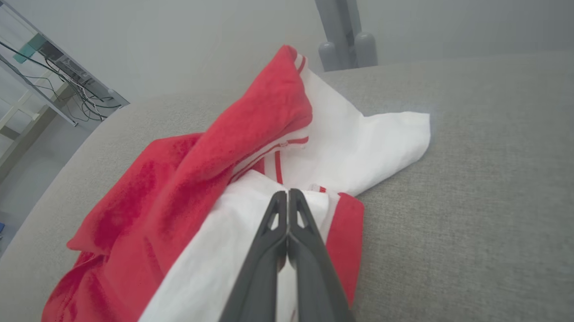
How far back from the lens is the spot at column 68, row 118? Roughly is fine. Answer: 129 cm
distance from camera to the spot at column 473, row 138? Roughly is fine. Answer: 16 cm
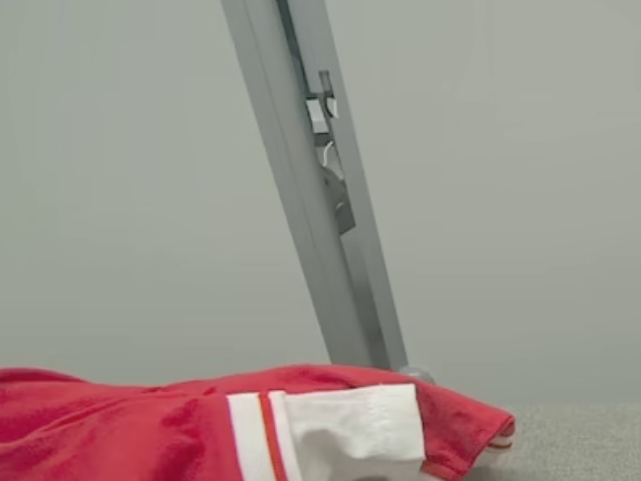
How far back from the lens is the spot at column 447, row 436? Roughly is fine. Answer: 31 cm
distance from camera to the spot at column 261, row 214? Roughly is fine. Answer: 72 cm
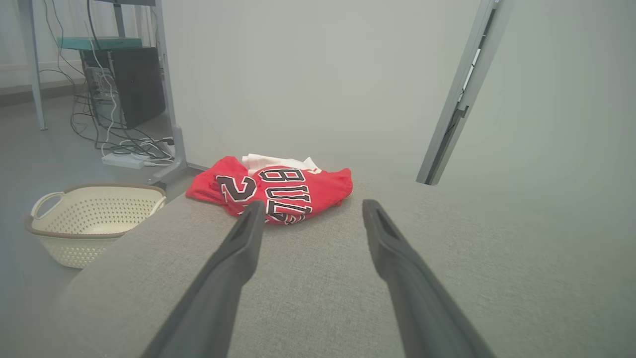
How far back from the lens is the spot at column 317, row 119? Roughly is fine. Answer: 81 cm
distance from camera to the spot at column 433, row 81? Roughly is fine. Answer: 67 cm
